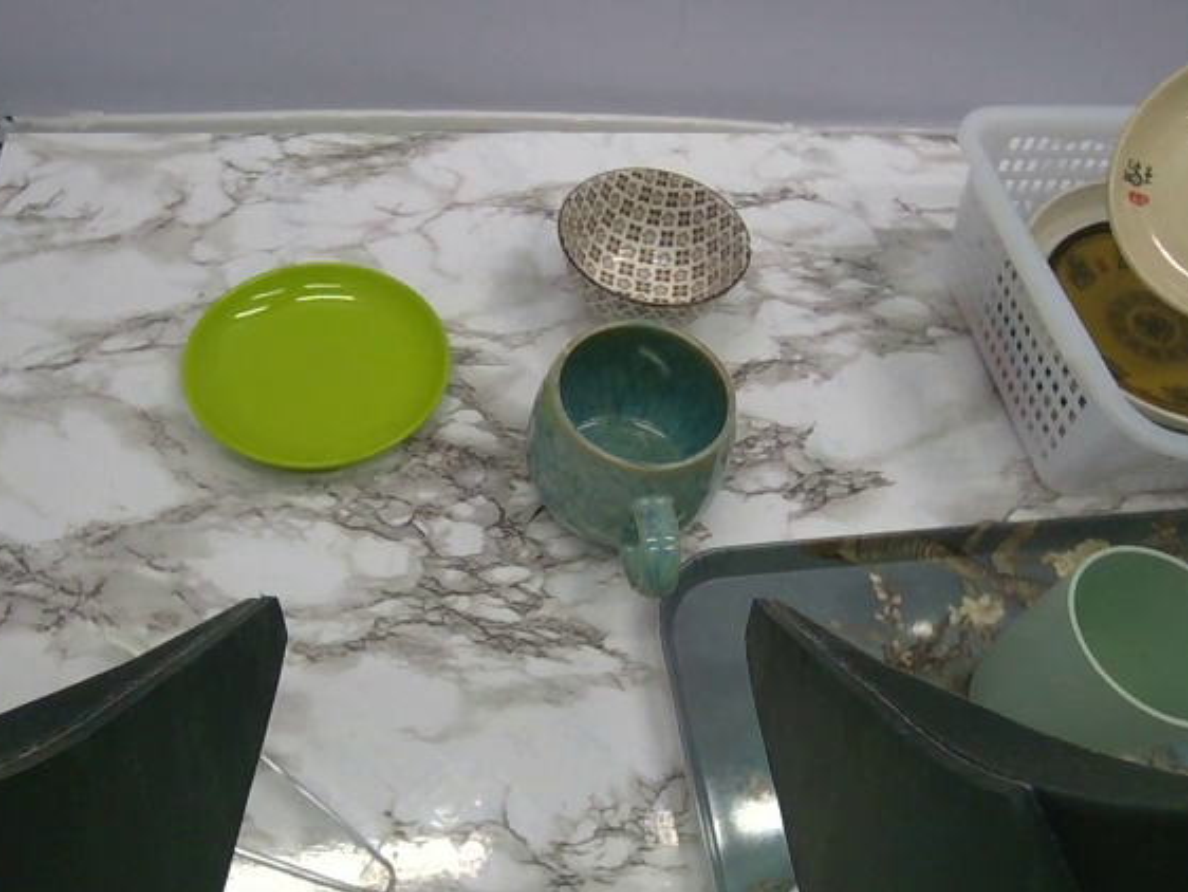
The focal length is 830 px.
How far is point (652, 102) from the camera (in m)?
0.652
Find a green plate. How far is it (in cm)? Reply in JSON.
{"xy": [316, 366], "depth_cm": 49.0}
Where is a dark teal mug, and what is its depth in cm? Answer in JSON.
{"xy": [635, 409], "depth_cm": 46.9}
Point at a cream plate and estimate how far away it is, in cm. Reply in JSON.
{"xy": [1165, 161], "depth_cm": 43.6}
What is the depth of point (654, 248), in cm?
54.3
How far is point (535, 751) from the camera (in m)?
0.396
